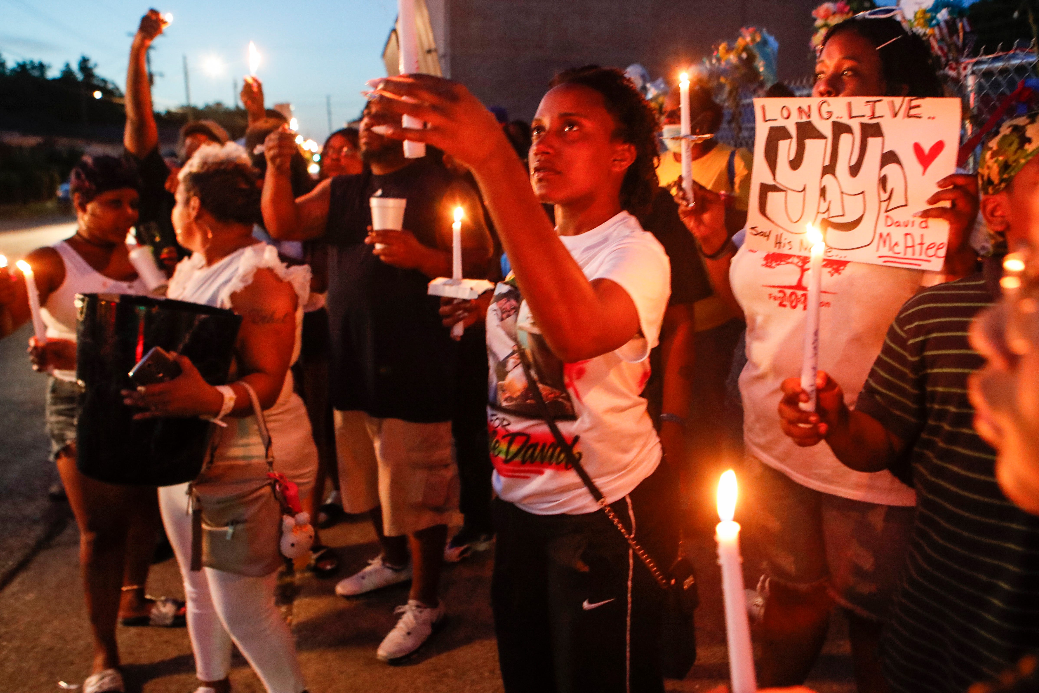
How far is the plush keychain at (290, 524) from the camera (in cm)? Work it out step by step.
Edges: (278, 472), (292, 559)
Real size ≈ 31.4 cm
Apparent size = √((292 - 278)² + (559 - 472)²) = 88 px
Focal length ≈ 680 px
Distance from the camera = focal length × real size / apparent size = 680 × 31.4 / 88 = 242.6 cm
